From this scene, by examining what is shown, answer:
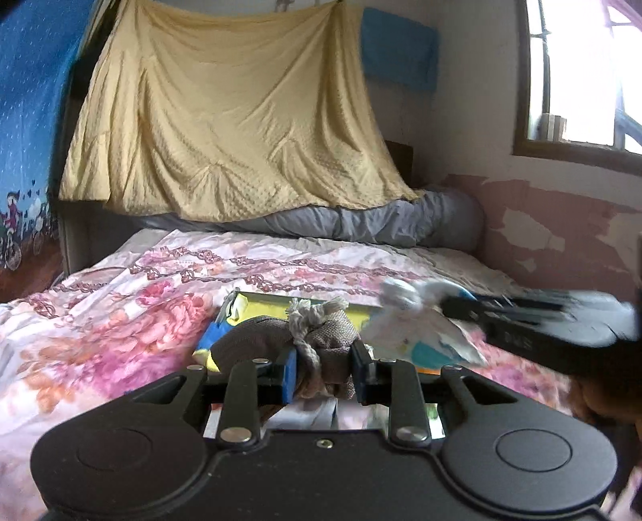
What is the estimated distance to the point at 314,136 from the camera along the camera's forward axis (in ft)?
4.458

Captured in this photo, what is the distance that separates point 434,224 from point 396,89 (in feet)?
3.558

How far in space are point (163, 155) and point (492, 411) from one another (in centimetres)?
131.7

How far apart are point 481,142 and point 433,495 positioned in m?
1.686

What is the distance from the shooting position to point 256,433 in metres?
0.060

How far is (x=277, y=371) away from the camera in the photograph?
10.1 cm

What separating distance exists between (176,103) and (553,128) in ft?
5.636

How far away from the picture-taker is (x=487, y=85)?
3.981ft

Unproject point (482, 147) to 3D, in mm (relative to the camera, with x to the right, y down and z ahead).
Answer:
(820, -680, 1319)

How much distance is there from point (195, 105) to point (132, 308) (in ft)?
3.719

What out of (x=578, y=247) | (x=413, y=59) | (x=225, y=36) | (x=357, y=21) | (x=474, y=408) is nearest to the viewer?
(x=474, y=408)

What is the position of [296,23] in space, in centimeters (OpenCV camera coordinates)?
(-17.1, -148.9, 129.4)

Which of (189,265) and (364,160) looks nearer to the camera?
(189,265)

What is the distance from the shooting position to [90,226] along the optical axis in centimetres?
111.9

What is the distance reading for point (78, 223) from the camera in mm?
1078

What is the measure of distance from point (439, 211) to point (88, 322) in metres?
1.355

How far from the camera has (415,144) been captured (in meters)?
1.844

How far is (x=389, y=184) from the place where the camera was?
128.5cm

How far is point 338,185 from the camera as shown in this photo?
121.8cm

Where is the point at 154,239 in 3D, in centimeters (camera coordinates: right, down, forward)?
(-57.9, -12.5, 89.6)

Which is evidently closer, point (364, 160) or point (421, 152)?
point (364, 160)

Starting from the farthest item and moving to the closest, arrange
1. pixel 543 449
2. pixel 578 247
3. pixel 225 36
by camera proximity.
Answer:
pixel 225 36
pixel 578 247
pixel 543 449

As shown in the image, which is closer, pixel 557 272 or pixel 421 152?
pixel 557 272
